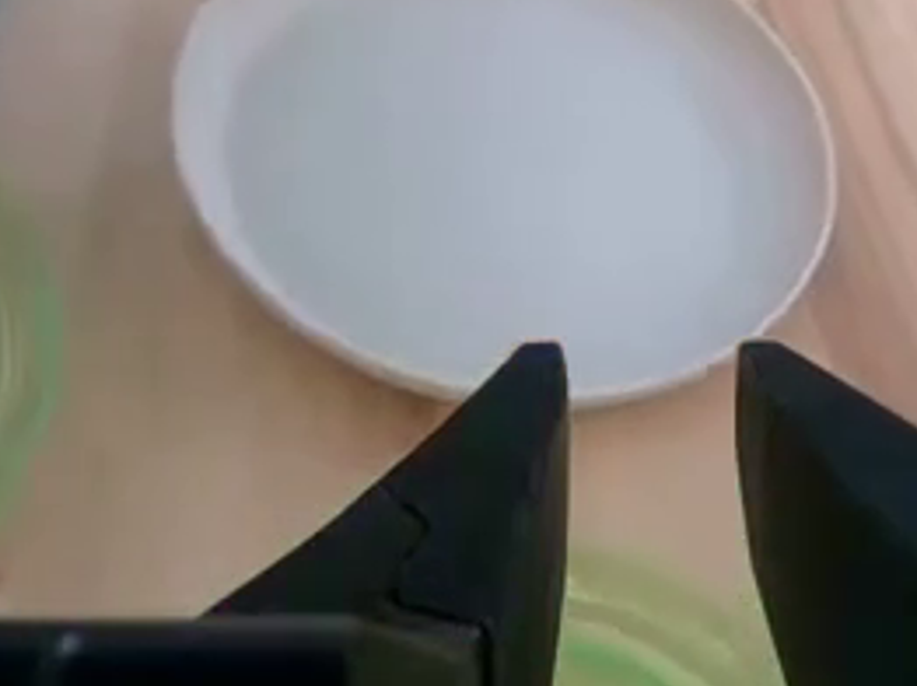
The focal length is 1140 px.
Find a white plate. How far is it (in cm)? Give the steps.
Position in the image: (495, 152)
Edges: (172, 125), (835, 176)
Apparent size = sqrt((835 - 172)^2 + (176 - 125)^2) = 665 px
Physical size: about 18.7 cm
Distance = focal length * physical size / apparent size = 1140 * 18.7 / 665 = 32.1 cm
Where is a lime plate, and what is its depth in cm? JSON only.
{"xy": [652, 673], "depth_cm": 24.7}
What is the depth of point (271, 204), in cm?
30.7
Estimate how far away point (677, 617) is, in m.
0.256
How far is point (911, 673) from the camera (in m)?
0.069
